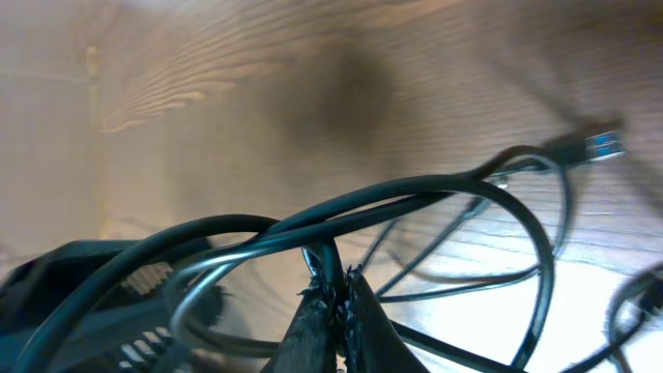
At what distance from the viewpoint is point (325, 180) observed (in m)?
0.311

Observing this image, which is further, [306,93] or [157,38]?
[157,38]

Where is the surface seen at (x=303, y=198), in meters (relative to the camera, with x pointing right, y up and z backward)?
(-0.025, -0.013, -0.334)

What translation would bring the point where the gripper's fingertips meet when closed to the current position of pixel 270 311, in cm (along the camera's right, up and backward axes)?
(-6.6, -11.0, -28.9)

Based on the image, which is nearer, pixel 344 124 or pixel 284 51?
pixel 344 124

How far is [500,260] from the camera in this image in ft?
0.701

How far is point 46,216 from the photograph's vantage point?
2.370ft

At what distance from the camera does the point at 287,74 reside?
0.336 meters

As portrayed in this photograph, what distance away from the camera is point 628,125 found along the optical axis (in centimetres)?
16.9

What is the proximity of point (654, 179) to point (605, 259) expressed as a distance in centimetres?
4.6

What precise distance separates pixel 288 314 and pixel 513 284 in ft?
0.766

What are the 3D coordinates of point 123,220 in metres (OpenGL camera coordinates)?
(-0.432, -0.074, -0.704)

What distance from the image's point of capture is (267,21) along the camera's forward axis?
351 mm

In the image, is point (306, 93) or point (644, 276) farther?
point (306, 93)

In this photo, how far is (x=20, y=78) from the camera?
2.245 ft

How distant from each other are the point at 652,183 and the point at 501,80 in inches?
3.66

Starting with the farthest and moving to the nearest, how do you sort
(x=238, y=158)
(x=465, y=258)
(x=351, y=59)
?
(x=238, y=158)
(x=351, y=59)
(x=465, y=258)

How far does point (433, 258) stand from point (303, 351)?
202 millimetres

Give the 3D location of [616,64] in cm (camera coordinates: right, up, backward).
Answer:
(14.8, 6.2, -17.0)

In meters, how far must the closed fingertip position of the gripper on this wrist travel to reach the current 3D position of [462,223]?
0.163

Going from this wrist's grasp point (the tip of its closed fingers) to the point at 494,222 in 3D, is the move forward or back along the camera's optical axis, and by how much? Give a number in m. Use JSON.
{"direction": "forward", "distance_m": 0.120}

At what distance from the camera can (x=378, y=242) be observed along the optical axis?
0.276m

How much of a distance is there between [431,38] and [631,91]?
0.118m

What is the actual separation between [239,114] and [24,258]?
0.661 metres

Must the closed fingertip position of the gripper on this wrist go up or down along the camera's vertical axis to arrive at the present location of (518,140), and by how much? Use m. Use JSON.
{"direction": "up", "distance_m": 0.062}

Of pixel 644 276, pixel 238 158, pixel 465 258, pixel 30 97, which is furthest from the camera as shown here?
pixel 30 97

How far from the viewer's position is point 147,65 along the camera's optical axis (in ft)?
1.870
